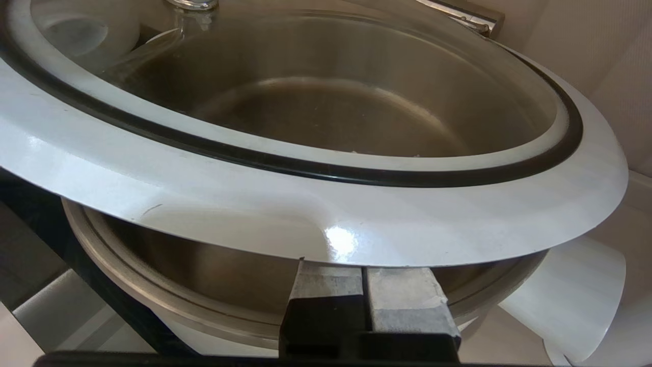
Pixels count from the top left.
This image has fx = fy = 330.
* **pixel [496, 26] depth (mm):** 299
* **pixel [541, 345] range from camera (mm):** 250
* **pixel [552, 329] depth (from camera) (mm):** 170
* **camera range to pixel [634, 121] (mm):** 302
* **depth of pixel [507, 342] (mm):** 250
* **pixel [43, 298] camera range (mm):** 238
